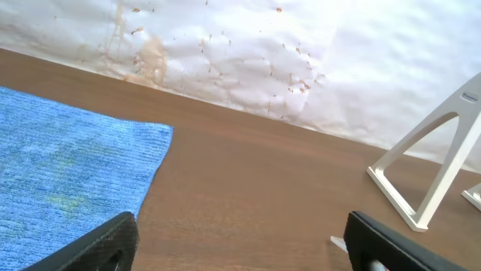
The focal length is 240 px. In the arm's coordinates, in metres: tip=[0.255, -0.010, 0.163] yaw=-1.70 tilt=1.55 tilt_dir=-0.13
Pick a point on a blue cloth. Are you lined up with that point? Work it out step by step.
Blue cloth: at (83, 156)
Spot straight below the gripper: below the image
Error right in the image ≈ -0.174 m
Error up in the image ≈ 0.187 m
Image right, in the arm's axes = (cos(yaw), sin(yaw)) = (cos(-1.70), sin(-1.70)) = (-0.129, -0.992)
Image up, in the arm's axes = (-sin(yaw), cos(yaw)) = (0.992, -0.129)
Move = error right × image right + error up × image up = -0.174 × (-0.129, -0.992) + 0.187 × (0.992, -0.129) = (0.208, 0.148) m
Goal = tip + move = (0.255, -0.010) + (0.208, 0.148) = (0.463, 0.138) m
Distance to move = √(0.208² + 0.148²) = 0.255 m
Lined up (within 0.02 m)? 0.255 ≥ 0.02, so no
